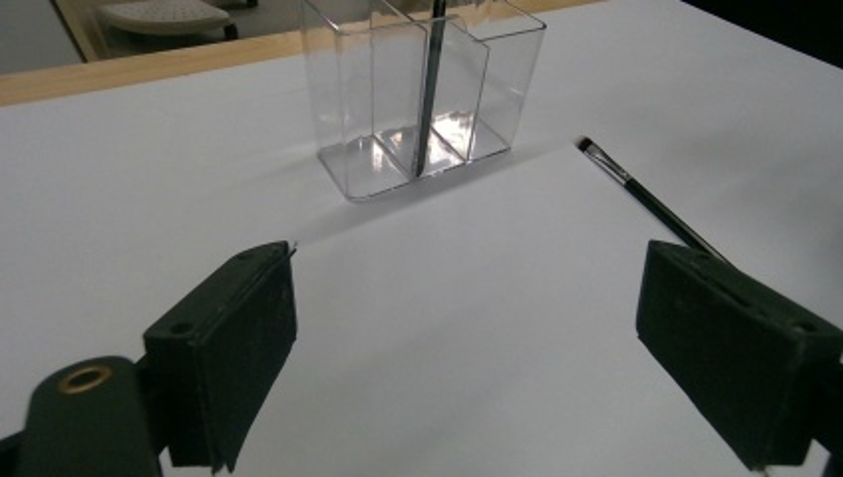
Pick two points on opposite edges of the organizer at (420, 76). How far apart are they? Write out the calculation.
Physical size: about 13.2 cm
Edges: (311, 100), (523, 100)
Apparent size = 523 - 311 = 212 px
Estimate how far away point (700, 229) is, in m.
0.268
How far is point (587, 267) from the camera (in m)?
0.239
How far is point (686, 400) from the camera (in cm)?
19.1
